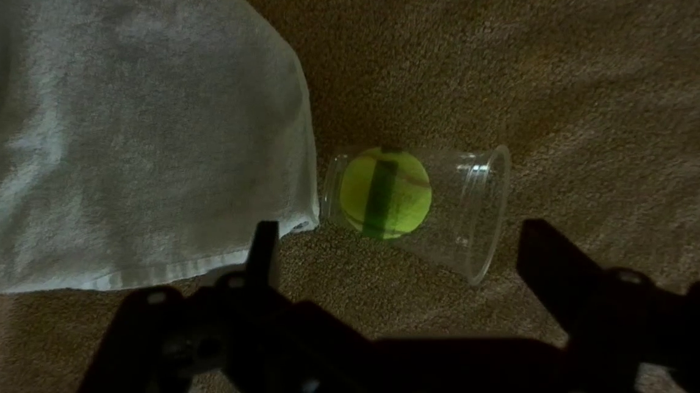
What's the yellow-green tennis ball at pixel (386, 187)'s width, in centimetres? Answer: roughly 6.1 cm
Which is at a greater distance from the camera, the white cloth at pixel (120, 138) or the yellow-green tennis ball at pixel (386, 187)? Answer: Looks like the white cloth.
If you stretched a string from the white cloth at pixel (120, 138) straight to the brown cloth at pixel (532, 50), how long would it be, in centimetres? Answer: My estimate is 30.6 cm.
